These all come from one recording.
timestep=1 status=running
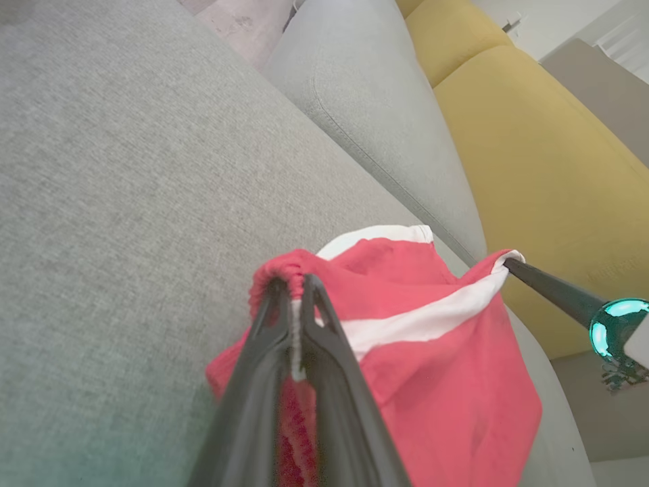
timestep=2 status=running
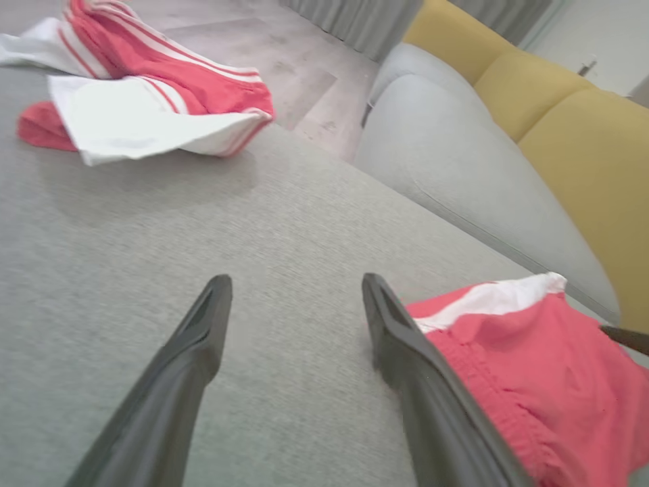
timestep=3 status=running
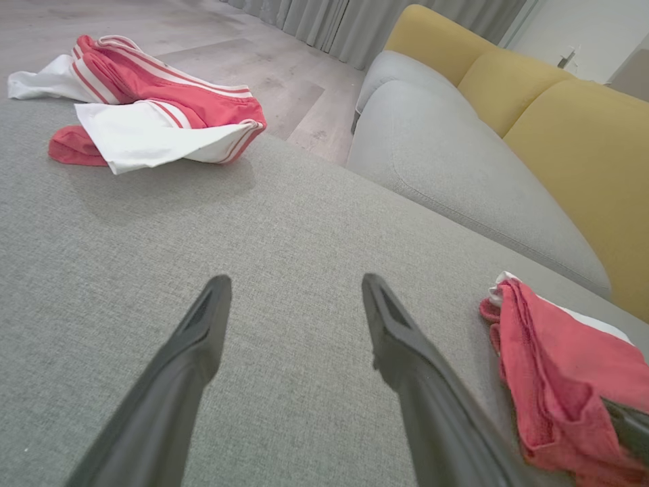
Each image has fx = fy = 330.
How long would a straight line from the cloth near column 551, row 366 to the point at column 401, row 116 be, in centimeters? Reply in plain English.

Roughly 89 centimetres in a straight line.

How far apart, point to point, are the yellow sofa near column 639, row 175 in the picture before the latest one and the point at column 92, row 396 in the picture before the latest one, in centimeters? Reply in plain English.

Somewhere around 122 centimetres.

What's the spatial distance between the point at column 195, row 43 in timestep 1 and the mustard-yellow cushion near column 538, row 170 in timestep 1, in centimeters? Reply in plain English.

~88 centimetres

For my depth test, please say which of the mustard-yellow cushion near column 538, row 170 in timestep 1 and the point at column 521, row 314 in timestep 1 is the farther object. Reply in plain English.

the mustard-yellow cushion near column 538, row 170 in timestep 1

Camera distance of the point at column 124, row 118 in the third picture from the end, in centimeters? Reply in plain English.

Somewhere near 16 centimetres.

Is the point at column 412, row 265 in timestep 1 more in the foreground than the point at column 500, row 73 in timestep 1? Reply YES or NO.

YES

